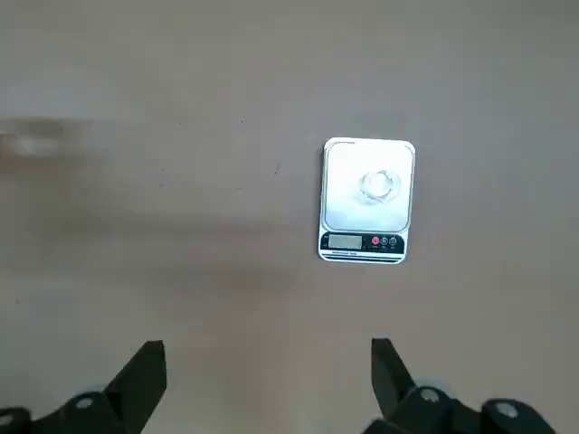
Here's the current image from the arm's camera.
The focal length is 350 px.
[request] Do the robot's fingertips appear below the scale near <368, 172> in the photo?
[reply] Yes.
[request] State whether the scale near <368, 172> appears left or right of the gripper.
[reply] Right.
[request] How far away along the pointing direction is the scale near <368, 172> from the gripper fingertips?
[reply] 41.6 cm.
